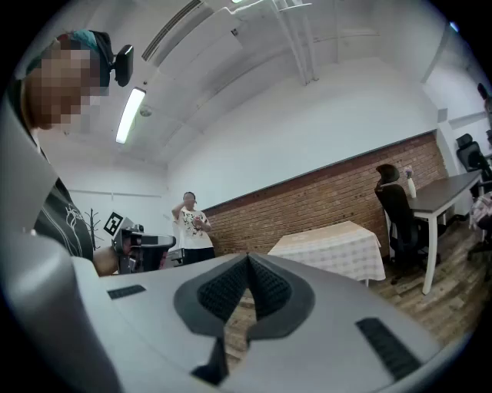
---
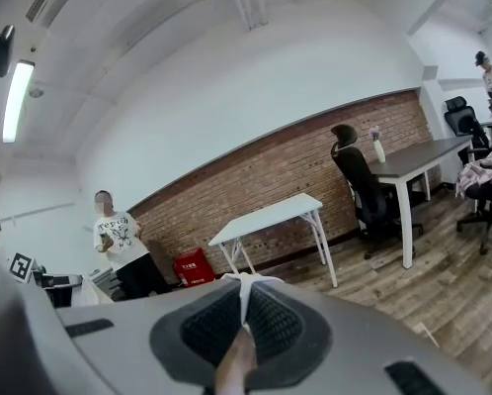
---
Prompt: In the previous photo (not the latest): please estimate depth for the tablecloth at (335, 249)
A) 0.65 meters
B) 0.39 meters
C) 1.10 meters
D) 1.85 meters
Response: A)

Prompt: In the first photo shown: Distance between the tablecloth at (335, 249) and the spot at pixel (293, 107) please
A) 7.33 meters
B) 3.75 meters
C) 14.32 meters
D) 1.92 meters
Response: D)

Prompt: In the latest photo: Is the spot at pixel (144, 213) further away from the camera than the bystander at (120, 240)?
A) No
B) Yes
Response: B)

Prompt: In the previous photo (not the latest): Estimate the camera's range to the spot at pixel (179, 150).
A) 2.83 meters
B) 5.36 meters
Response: A)

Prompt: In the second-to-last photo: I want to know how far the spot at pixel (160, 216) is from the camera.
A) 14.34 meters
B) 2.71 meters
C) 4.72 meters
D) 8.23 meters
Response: B)

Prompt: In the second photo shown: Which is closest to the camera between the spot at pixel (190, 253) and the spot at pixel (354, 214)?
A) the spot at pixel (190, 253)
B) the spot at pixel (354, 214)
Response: B)

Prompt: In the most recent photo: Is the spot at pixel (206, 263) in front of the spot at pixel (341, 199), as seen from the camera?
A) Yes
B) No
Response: B)

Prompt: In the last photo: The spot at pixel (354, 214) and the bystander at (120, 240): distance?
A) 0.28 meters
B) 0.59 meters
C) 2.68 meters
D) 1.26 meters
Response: C)

